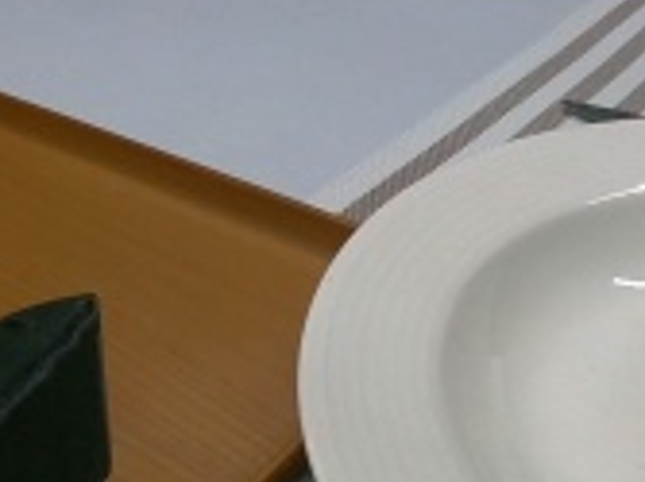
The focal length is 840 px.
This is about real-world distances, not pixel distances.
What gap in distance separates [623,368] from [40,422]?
0.536 feet

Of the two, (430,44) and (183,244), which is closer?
(183,244)

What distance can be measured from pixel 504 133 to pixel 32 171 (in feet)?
0.589

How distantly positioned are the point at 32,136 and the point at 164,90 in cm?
6.8

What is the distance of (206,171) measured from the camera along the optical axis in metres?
0.287

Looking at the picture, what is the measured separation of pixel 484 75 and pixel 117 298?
205 millimetres

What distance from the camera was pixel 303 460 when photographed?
0.613 ft

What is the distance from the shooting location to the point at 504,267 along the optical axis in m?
0.213

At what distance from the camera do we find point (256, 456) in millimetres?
192

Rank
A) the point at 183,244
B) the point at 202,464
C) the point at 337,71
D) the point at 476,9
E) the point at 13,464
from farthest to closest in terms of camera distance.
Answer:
the point at 476,9 > the point at 337,71 > the point at 183,244 > the point at 202,464 > the point at 13,464

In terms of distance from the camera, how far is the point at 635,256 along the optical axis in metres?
0.229

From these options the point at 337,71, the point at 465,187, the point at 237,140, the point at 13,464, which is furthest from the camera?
the point at 337,71

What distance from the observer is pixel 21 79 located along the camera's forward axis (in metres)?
0.408

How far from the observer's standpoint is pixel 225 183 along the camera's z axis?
11.10 inches

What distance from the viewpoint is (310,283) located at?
24.7cm

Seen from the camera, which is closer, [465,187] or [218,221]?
[465,187]

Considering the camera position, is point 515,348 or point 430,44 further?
point 430,44

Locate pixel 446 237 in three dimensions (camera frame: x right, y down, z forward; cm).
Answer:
(3.2, -0.1, 21.4)

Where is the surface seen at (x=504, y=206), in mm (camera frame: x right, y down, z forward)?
(49, -9, 226)

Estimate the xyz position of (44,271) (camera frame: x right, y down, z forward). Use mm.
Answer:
(-86, 10, 262)

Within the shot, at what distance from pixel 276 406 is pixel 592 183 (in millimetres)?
109

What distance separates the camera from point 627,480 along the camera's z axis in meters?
0.176
